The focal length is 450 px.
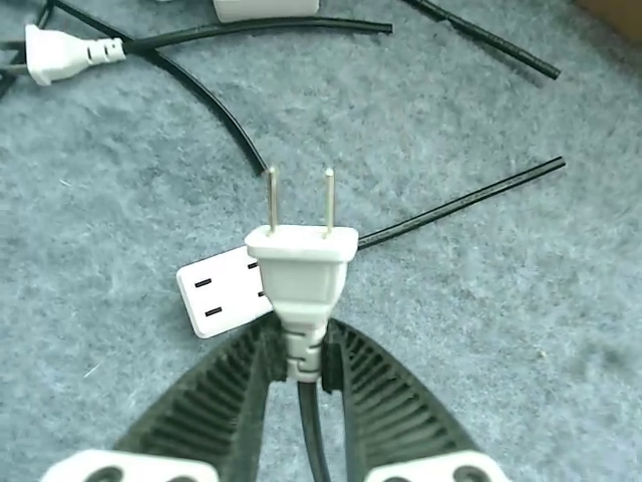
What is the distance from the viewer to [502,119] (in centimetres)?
22.6

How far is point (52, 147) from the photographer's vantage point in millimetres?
199

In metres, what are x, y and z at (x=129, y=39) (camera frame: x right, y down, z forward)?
(-0.093, -0.093, 0.208)

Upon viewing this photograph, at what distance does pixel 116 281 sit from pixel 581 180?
0.223m

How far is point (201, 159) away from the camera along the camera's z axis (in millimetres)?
205

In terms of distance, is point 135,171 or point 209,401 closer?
point 209,401

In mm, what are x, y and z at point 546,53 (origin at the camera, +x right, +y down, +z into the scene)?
(111, -98, 236)

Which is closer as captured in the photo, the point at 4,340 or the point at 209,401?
the point at 209,401

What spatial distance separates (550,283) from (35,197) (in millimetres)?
234

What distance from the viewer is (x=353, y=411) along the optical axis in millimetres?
88

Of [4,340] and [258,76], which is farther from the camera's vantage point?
[258,76]

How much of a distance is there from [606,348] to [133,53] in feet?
0.846

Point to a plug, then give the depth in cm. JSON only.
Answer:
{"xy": [302, 265], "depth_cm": 9.7}

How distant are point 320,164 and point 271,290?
120mm

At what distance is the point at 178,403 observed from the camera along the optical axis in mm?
85

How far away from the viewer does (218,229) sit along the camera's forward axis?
0.202 m

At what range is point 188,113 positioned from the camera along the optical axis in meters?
0.208

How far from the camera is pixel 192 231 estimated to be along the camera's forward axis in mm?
200
